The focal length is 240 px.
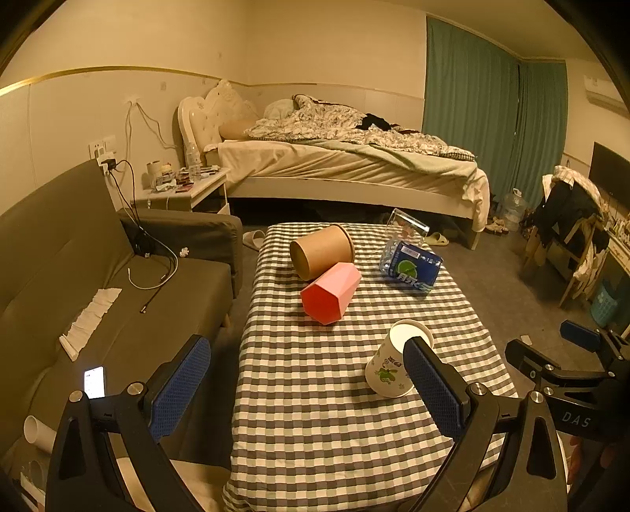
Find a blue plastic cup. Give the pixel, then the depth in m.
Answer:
(412, 268), 0.397 m

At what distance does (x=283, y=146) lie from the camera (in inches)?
52.75

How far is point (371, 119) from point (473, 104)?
1.85 metres

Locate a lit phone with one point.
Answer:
[94, 381]

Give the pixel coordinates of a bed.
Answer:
(335, 157)

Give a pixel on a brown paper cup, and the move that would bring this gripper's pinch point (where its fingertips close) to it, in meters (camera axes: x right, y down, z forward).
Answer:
(321, 250), offset (0.026, -0.067, 0.263)

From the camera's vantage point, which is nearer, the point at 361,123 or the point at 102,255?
the point at 102,255

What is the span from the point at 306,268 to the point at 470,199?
1515mm

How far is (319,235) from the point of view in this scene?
0.41 m

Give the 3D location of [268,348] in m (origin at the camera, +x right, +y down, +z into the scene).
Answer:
(-0.050, 0.107, 0.314)

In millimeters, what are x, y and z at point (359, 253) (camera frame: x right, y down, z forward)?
(115, -36, 511)

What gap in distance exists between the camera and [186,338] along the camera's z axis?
1.835 ft

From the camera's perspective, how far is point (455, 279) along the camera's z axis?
1.26 meters

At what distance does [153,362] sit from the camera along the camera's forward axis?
485mm

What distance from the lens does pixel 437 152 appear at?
4.148 feet

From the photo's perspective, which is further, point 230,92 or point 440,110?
point 440,110

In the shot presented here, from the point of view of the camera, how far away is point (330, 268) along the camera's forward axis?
1.330ft

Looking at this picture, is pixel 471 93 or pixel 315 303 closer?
pixel 315 303

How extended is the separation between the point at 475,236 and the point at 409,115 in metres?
1.77

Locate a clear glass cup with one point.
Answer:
(407,226)

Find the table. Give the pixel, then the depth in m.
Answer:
(315, 413), 0.242 m

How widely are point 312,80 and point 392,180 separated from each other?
6.013ft

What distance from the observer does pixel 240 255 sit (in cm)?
87.8
